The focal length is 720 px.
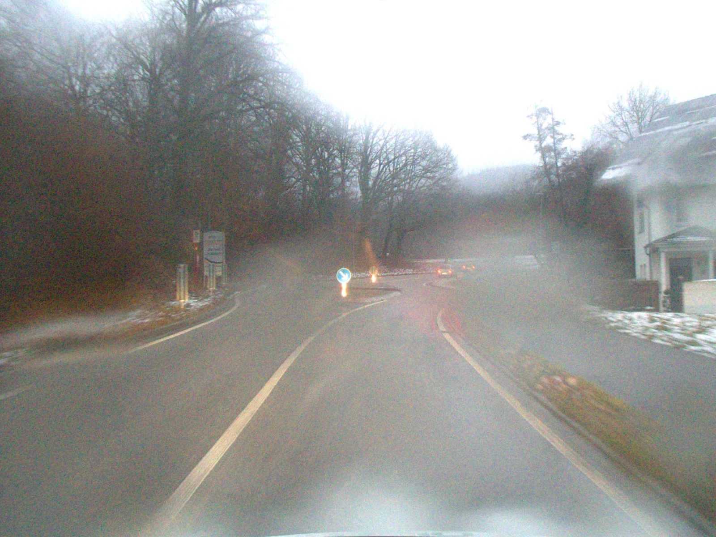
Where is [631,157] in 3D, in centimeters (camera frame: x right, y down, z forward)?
(1482, -572, 3871)

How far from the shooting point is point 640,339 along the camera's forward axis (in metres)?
13.2

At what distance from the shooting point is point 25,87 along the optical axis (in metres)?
15.1

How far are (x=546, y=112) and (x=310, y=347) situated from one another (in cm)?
5070

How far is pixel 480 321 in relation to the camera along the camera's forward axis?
689 inches

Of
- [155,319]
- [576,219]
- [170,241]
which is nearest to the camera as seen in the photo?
[155,319]

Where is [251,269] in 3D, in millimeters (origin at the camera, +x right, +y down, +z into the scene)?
(-8324, 81, 56692)

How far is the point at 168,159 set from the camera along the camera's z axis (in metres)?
29.6

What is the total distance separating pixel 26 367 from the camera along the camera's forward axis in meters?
9.76

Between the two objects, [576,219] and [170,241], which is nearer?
[170,241]

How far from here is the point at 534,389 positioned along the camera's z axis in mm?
8751

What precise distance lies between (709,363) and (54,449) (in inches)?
329

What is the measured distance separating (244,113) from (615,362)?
1075 inches

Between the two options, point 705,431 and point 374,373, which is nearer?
point 705,431

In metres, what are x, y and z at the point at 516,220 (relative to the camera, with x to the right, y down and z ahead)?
(16.09, -4.66, 73.08)

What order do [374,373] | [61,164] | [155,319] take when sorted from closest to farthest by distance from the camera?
[374,373] < [61,164] < [155,319]

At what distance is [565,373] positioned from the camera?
9196mm

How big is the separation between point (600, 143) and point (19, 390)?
191 ft

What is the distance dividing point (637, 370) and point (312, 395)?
14.3ft

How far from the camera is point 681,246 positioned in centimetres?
3400

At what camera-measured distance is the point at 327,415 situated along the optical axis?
24.7 feet

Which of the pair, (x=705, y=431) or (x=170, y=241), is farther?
(x=170, y=241)

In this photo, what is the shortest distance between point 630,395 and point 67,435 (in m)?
5.43
